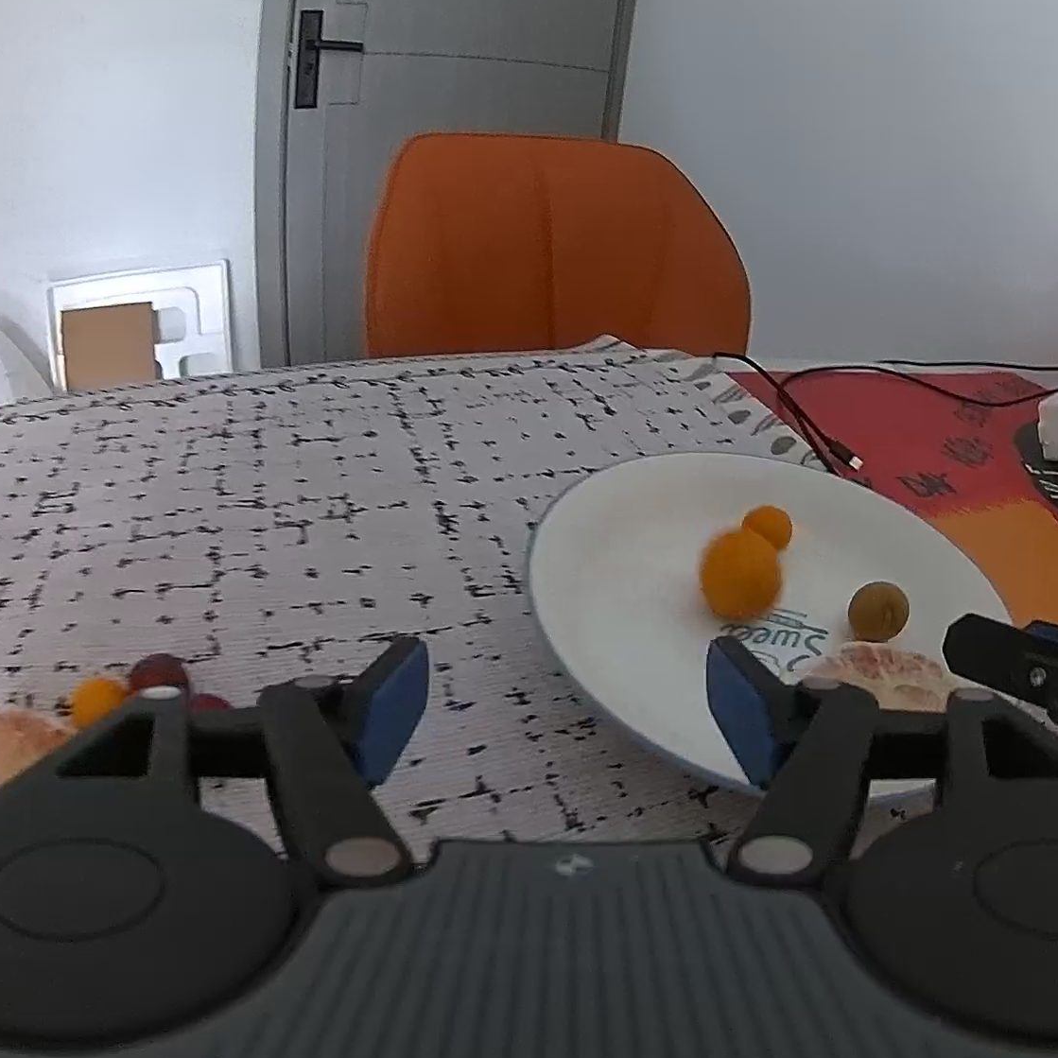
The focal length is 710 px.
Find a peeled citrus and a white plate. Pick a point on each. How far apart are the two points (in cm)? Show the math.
Peeled citrus: at (737, 571), depth ≈ 27.5 cm
White plate: at (616, 546), depth ≈ 29.9 cm
Difference across the image ≈ 4.8 cm
Depth difference = 29.9 − 27.5 = 2.4 cm
Total distance = √(difference across the image² + depth difference²) = √(4.8² + 2.4²) = 5.4 cm
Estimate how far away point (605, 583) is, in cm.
28.1
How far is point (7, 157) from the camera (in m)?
1.06
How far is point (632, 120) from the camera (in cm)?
154.3
